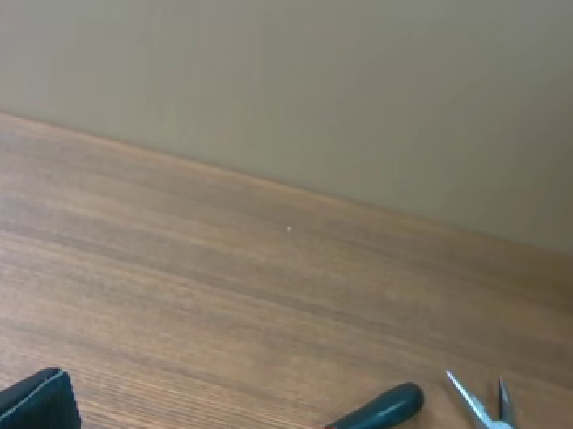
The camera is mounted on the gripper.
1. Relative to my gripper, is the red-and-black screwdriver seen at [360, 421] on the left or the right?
Right for the red-and-black screwdriver seen at [360, 421].
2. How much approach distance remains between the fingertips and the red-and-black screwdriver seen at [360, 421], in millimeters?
The red-and-black screwdriver seen at [360, 421] is 162mm ahead.
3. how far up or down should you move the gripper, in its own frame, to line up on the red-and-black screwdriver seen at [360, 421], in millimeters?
The gripper should go 179mm down.
